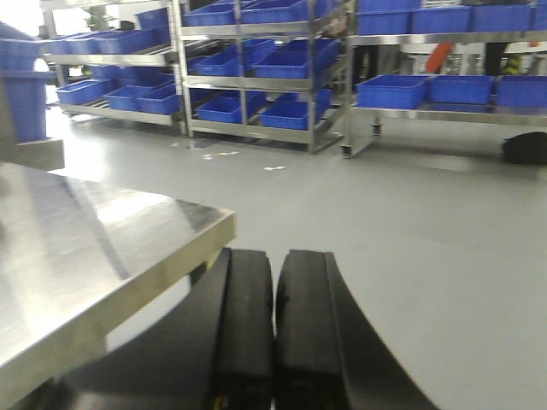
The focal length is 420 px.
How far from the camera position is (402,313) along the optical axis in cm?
146.6

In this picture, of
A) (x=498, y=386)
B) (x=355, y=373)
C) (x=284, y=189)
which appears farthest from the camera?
(x=284, y=189)

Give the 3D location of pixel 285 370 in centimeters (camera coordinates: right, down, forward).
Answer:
(0.4, 3.3, 7.7)

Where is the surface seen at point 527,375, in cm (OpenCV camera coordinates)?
(73.9, 53.4, 119.3)

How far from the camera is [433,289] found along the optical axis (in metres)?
1.58

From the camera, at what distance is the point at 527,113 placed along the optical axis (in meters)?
2.52

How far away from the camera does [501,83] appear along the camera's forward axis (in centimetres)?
274.1

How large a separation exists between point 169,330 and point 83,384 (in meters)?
0.02

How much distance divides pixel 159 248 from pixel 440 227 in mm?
1837

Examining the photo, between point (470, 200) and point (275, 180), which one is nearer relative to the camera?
point (470, 200)

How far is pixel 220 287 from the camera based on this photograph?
10.1 centimetres

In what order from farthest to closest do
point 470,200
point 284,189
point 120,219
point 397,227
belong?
point 284,189, point 470,200, point 397,227, point 120,219

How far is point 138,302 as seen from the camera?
0.41 metres

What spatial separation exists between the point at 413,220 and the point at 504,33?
4.066 ft

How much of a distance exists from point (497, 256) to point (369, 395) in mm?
1951

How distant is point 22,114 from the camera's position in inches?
45.26

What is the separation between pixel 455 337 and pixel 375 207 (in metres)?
0.99

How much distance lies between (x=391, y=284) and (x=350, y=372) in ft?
5.44

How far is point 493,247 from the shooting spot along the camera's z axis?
6.009ft

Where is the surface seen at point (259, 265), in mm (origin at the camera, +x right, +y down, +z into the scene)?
(-1, 21, 114)

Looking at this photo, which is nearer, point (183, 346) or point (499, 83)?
point (183, 346)

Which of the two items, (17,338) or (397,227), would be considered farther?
(397,227)

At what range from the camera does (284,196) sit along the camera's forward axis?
8.117ft
